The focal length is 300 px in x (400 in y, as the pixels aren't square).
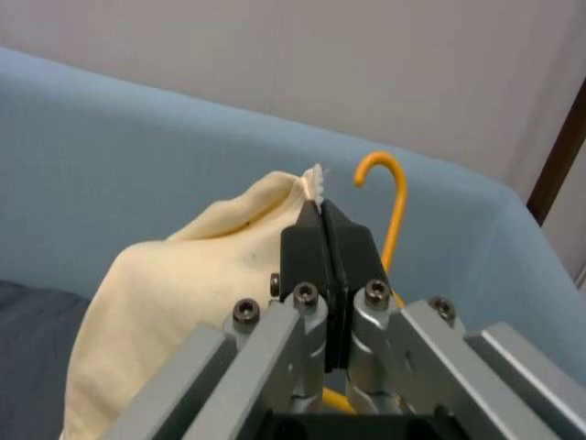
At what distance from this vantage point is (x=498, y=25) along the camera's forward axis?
72.3cm

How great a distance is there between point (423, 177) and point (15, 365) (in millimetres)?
837

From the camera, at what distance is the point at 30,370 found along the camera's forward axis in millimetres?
520

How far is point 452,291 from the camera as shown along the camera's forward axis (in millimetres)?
734

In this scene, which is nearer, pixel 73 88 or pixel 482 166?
pixel 73 88

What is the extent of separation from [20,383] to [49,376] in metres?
0.04

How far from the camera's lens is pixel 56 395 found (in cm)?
49.8

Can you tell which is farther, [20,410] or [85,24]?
[85,24]

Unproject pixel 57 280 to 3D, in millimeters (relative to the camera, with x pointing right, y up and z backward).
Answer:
(-550, -103, -694)

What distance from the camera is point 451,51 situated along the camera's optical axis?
739mm

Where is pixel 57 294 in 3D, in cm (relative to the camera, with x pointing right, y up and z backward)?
(-53.6, -12.5, -67.7)

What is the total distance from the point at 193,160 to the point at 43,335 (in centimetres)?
38.8

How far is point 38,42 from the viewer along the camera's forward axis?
671mm

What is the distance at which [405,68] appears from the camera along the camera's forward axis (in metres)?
0.75

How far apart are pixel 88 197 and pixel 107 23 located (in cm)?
30.0

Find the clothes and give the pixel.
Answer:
(183, 275)

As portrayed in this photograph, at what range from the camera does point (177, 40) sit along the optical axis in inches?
27.37
